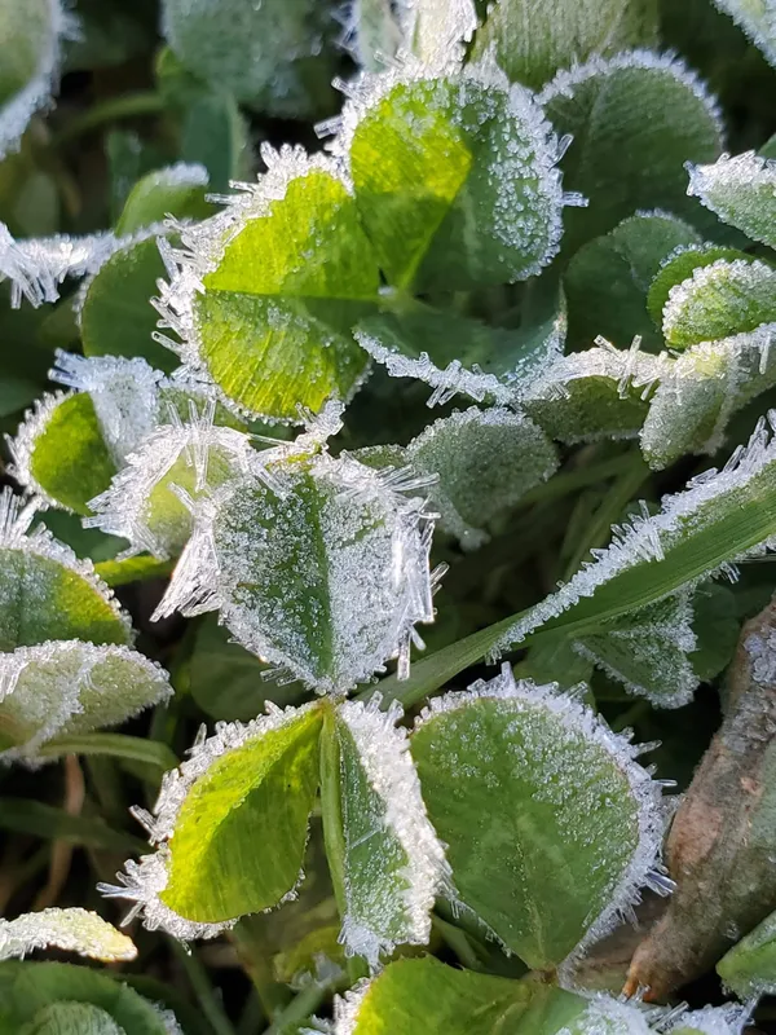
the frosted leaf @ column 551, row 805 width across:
0.015 m
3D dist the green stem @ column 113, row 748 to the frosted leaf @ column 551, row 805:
0.029 m
